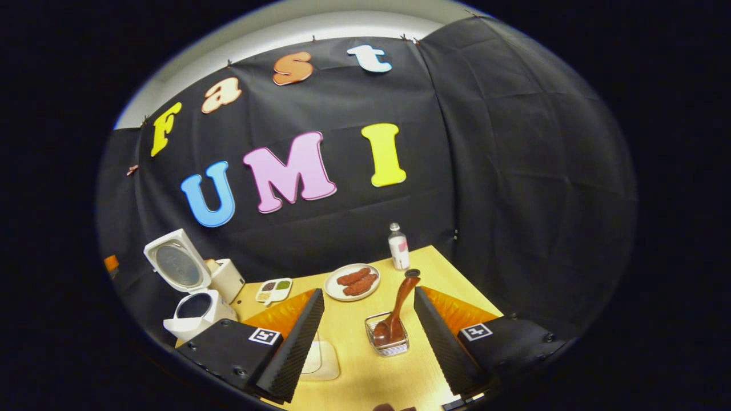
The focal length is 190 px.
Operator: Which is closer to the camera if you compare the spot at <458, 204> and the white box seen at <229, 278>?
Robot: white box seen at <229, 278>
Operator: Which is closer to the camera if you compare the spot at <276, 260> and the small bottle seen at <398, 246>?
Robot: small bottle seen at <398, 246>
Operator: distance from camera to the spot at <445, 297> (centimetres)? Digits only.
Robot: 11.2
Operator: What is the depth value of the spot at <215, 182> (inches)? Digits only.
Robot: 23.6
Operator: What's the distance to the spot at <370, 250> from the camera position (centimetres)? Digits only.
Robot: 82.6
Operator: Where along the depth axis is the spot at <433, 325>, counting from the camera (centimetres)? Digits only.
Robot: 8.5
